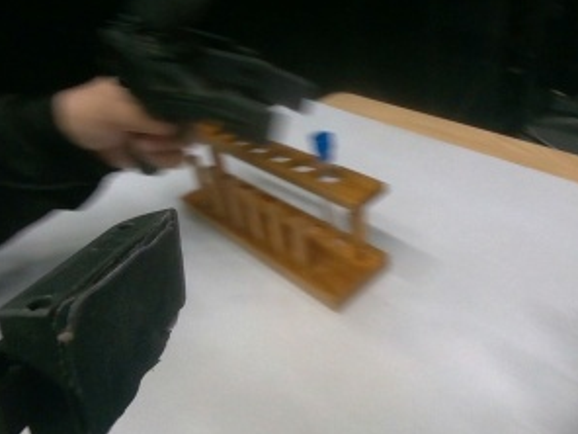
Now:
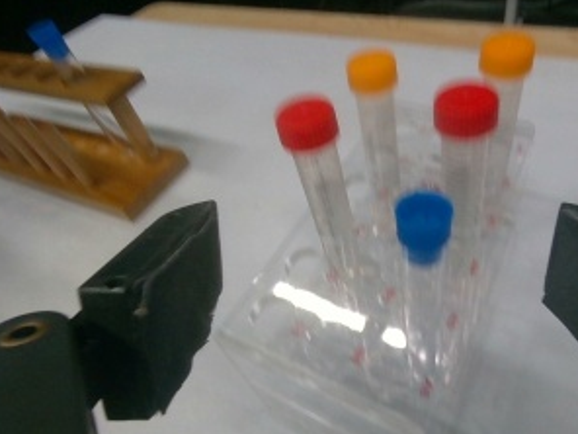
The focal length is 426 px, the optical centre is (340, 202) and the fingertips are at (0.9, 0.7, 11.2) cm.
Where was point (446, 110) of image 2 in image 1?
out of view
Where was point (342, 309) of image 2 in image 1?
out of view
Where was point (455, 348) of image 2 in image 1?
out of view
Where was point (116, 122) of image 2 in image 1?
[346, 219]
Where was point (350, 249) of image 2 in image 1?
out of view
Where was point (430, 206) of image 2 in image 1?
out of view
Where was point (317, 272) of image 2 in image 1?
out of view
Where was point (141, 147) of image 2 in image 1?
[358, 243]
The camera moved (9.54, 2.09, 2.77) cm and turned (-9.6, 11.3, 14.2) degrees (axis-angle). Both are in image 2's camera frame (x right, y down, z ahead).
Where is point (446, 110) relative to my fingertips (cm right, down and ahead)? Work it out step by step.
Same point in image 1: out of view, so can't triangulate
Depth by eye ≈ 13.6 cm
Right of the camera = (x - centre x) * depth / focal length = (446 - 340) * 13.6 / 426 = 3.4 cm
Down from the camera = (y - centre y) * depth / focal length = (110 - 202) * 13.6 / 426 = -2.9 cm
Offset = (right, down, depth) - fingertips = (3.4, -2.9, 13.6) - (0.9, 0.7, 11.2) = (2.5, -3.6, 2.4) cm
Would closing now pinch that exact spot? no
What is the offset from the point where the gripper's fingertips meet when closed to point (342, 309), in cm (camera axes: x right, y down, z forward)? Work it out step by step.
Same point in image 1: out of view, so can't triangulate
Depth by eye ≈ 15.6 cm
Right of the camera = (x - centre x) * depth / focal length = (342 - 340) * 15.6 / 426 = 0.1 cm
Down from the camera = (y - centre y) * depth / focal length = (309 - 202) * 15.6 / 426 = 3.9 cm
Offset = (right, down, depth) - fingertips = (0.1, 3.9, 15.6) - (0.9, 0.7, 11.2) = (-0.8, 3.2, 4.4) cm
Would closing now pinch that exact spot? no
